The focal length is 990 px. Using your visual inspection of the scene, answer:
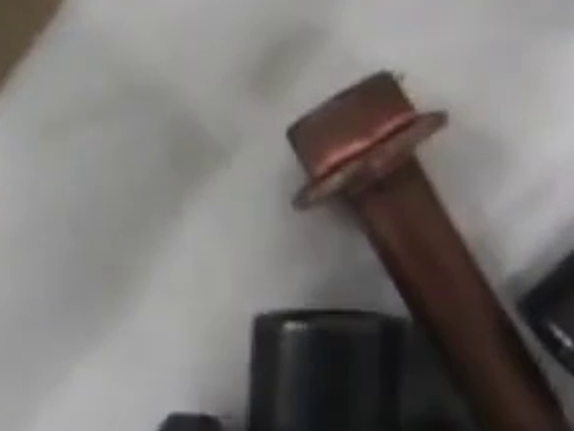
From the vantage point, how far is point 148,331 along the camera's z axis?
12.6 centimetres

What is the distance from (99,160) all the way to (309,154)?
0.029m

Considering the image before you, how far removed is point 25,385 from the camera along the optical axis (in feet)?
0.414

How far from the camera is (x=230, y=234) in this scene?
0.125 metres

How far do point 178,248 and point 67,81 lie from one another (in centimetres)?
2.6

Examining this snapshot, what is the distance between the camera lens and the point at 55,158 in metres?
0.127

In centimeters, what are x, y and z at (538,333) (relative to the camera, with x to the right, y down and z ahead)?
(2.9, 1.3, 11.2)

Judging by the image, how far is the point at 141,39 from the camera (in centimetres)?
12.7

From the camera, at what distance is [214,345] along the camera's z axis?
12.5 cm

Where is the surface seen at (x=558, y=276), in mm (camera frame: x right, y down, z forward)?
(31, 7, 113)

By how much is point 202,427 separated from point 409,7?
0.058 m

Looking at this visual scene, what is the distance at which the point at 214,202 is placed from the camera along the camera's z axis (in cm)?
12.6

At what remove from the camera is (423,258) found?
0.114m

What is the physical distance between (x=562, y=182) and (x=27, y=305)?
69 millimetres

